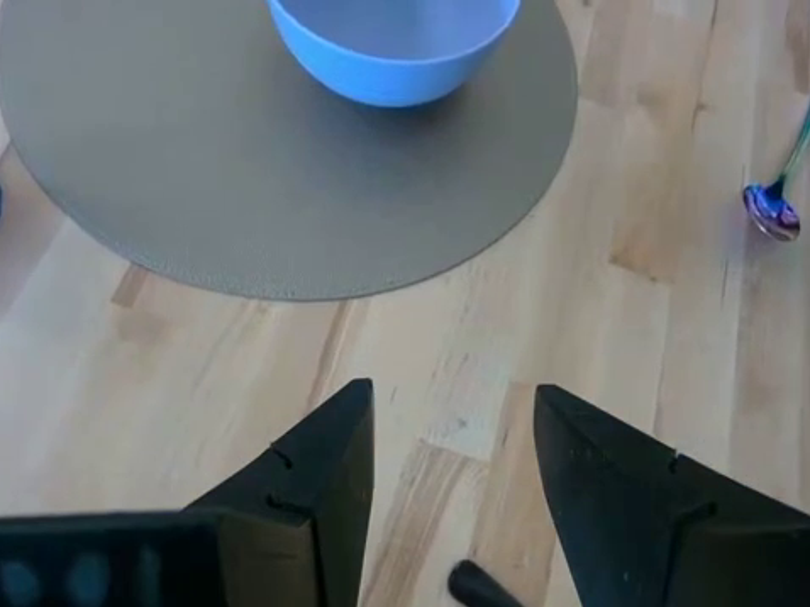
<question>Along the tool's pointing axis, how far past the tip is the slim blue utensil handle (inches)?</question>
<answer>13.1 inches</answer>
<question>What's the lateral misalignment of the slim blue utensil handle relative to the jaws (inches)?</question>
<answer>11.2 inches to the right</answer>
